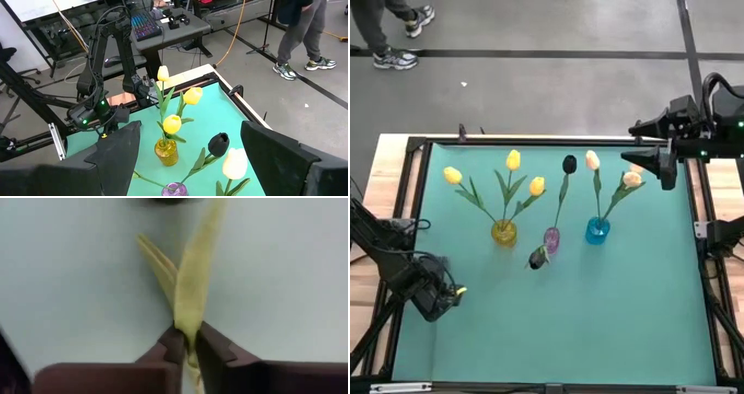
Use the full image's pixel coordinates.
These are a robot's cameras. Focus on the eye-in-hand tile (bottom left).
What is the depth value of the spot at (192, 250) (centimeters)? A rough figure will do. 9
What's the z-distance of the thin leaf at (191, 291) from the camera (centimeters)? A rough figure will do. 9
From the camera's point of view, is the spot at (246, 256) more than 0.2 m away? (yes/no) no
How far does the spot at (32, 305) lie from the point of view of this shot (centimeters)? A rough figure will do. 9
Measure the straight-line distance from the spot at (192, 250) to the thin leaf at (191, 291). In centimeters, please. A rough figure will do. 2
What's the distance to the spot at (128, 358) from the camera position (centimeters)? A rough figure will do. 11
